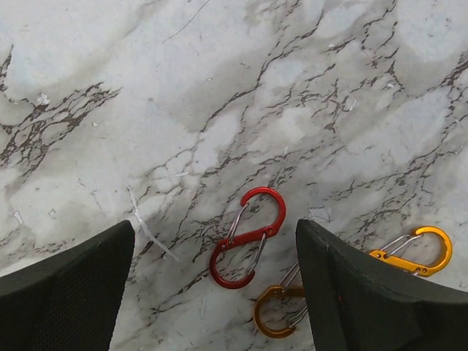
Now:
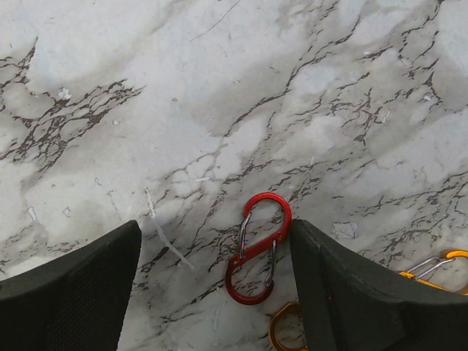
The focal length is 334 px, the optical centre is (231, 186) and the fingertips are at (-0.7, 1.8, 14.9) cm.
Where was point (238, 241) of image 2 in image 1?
[221, 231]
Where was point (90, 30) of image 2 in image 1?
[65, 36]
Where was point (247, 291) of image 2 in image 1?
[231, 278]
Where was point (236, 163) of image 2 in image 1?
[214, 157]
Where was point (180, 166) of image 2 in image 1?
[160, 163]
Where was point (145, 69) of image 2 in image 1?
[120, 71]
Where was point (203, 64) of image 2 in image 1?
[176, 64]
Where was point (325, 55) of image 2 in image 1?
[293, 49]
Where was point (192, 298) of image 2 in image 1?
[179, 289]
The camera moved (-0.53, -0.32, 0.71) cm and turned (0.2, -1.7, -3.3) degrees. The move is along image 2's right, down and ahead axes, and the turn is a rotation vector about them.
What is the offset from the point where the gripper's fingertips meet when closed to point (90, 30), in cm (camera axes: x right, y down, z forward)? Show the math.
Same point in image 1: (65, 36)
Lens distortion: small
Without the rotation = (65, 36) rotated by (-0.2, 1.7, 3.3) degrees = (86, 31)
Disparity in x = 86 - 90 = -4 px, too small to triangulate
Depth by eye ≈ 16.0 cm
Right of the camera = (x - centre x) × depth / focal length = (90 - 231) × 16.0 / 334 = -6.8 cm
Down from the camera = (y - centre y) × depth / focal length = (30 - 186) × 16.0 / 334 = -7.5 cm
From the fingertips = (right, down, depth) - fingertips = (-6.8, -7.5, 16.0) - (-0.7, 1.8, 14.9) = (-6.1, -9.3, 1.1) cm
Between the fingers? no
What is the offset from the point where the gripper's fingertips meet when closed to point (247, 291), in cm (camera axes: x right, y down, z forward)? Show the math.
Same point in image 1: (231, 278)
Lens distortion: small
Without the rotation = (231, 278) rotated by (-0.2, 1.7, 3.3) degrees = (236, 279)
Disparity in y = 279 - 291 = -12 px
Pixels from centre = 279 - 186 = 93 px
Depth = (focal length × move down - pixels from centre × move ahead) / disparity = (334 × (-0.32) - 93 × 0.71) / (-12) = (-106.88 - 66.03) / (-12) = -172.91 / (-12) = 14.4 cm
Right of the camera = (x - centre x) × depth / focal length = (247 - 231) × 14.4 / 334 = 0.7 cm
Down from the camera = (y - centre y) × depth / focal length = (291 - 186) × 14.4 / 334 = 4.5 cm
From the fingertips = (right, down, depth) - fingertips = (0.7, 4.5, 14.4) - (-0.7, 1.8, 14.9) = (1.4, 2.7, -0.5) cm
Between the fingers? maybe
